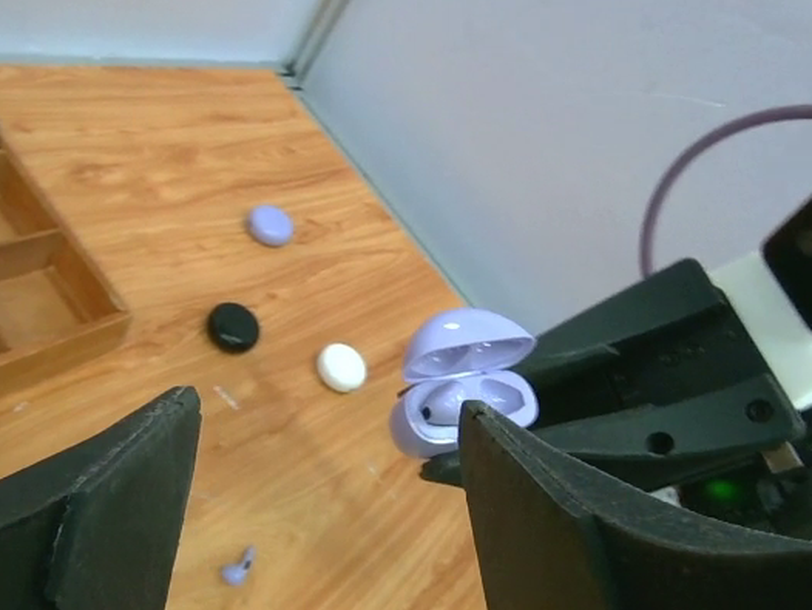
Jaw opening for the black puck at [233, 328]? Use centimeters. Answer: Best guess: 4.7 centimeters.
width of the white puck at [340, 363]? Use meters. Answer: The white puck at [340, 363]: about 0.048 meters.
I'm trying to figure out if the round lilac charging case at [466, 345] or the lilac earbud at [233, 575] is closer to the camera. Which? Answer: The round lilac charging case is closer.
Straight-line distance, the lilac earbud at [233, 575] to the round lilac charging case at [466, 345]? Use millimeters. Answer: Around 303 millimeters.
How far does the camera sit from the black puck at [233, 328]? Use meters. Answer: 0.525 meters from the camera.
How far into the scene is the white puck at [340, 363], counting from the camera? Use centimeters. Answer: It's roughly 56.7 centimeters from the lens.
